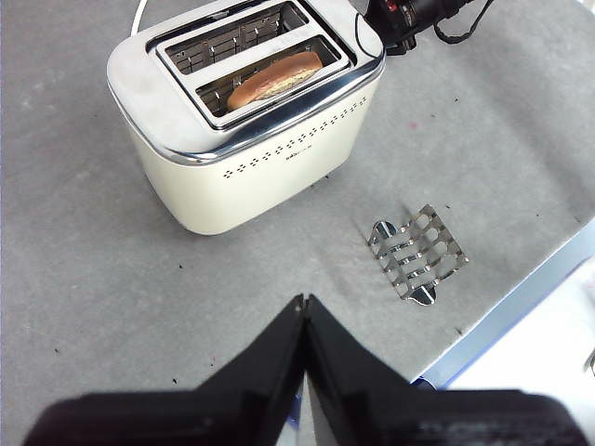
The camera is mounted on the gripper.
Is the distance from the camera to the spot at pixel (219,122) greater than the distance to the spot at pixel (389,196)? No
does the spot at pixel (396,148) sit further than 26 cm away from the lens Yes
The spot at pixel (76,164) and the spot at pixel (483,71): which of them is farther from the lens? The spot at pixel (483,71)
